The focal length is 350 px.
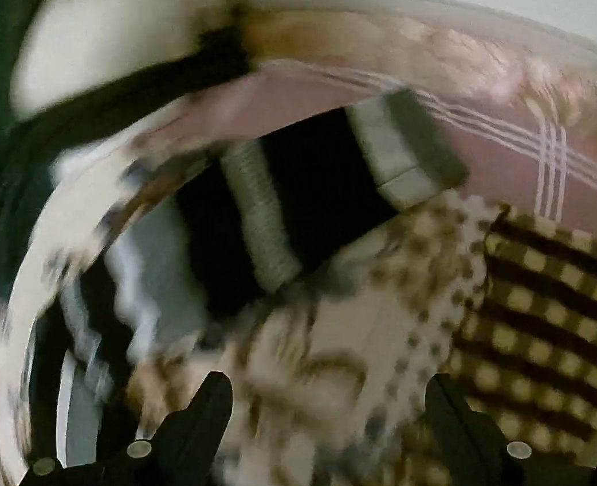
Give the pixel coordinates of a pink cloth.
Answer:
(502, 143)

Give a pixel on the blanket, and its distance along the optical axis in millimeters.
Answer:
(548, 321), 169 millimeters

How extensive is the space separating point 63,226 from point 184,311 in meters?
0.25

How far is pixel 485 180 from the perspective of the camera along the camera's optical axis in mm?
205

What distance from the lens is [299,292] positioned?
23.2 centimetres

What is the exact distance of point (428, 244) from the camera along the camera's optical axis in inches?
8.23

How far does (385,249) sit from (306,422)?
125 millimetres

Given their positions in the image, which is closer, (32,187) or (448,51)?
(448,51)

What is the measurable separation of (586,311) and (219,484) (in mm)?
292

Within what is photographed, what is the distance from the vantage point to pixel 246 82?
0.29 m

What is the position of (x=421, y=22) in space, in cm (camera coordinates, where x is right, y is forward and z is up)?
(9.8, 24.6, 19.1)

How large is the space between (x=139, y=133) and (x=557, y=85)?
0.37 m

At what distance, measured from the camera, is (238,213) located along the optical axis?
0.766ft

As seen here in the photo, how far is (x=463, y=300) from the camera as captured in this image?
0.19 meters

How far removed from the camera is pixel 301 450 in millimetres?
209

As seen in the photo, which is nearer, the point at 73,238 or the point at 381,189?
the point at 381,189

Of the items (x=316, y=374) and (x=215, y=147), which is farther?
(x=215, y=147)

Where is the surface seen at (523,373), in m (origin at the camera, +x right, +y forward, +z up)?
(0.133, 0.168, -0.075)

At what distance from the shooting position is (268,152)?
0.793 ft
